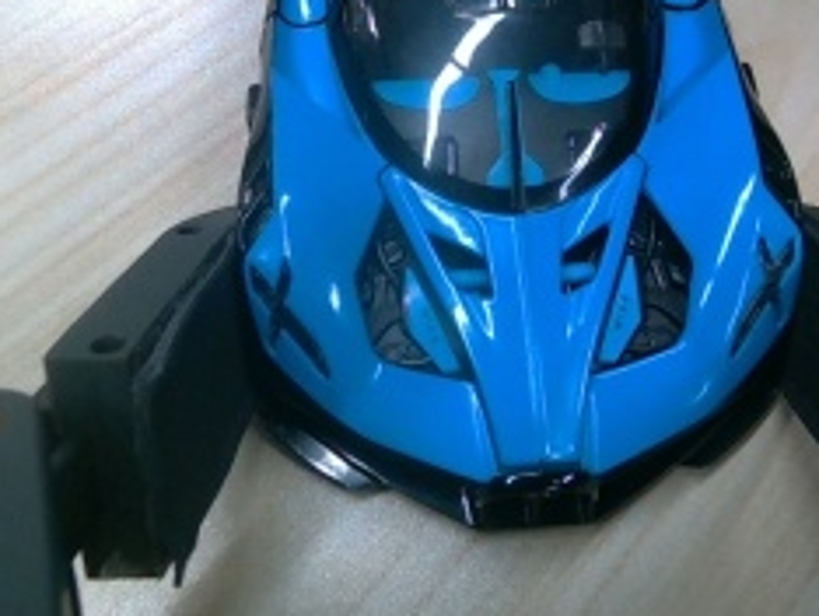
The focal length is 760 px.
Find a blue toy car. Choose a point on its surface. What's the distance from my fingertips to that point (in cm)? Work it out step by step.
Where the fingertips would meet: pixel (509, 257), depth ≈ 11.4 cm
Blue toy car: pixel (519, 197), depth ≈ 8.2 cm
Forward = object depth - fingertip depth = 8.2 - 11.4 = -3.2 cm
Right of the fingertips ≈ -0.2 cm
Down from the fingertips ≈ -0.8 cm
Total distance = sqrt(forward^2 + right^2 + down^2) = sqrt((-3.2)^2 + (-0.2)^2 + (-0.8)^2) = 3.3 cm
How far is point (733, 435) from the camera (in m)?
0.083
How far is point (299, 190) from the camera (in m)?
0.081
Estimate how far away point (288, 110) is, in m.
0.086
